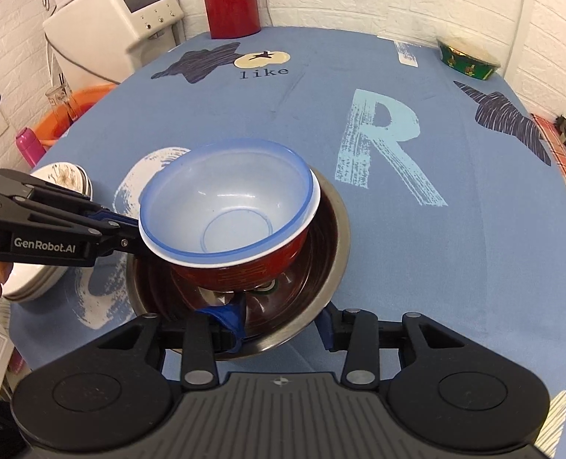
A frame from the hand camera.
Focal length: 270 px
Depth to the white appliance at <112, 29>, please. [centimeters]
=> 48.6
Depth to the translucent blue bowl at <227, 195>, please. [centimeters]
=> 17.0
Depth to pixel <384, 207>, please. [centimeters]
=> 24.0
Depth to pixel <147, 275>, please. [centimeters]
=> 15.0
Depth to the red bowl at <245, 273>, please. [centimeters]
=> 11.5
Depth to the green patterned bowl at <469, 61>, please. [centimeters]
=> 39.9
